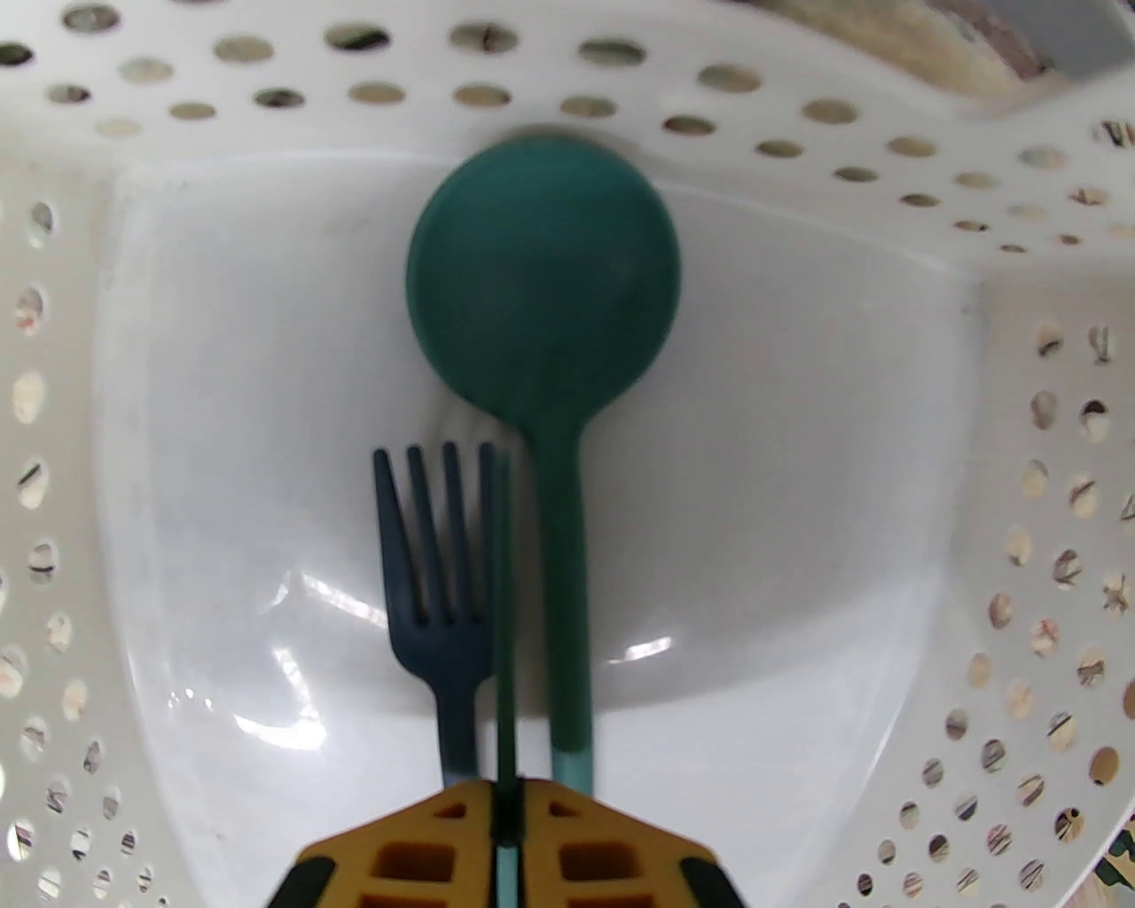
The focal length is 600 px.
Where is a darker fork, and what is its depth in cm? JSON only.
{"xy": [439, 629], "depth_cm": 10.0}
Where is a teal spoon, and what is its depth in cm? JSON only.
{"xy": [545, 272], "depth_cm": 8.2}
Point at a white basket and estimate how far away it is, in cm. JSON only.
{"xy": [810, 497], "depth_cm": 10.5}
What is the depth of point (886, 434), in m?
0.10
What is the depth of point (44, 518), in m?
0.08
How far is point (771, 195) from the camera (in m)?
0.09
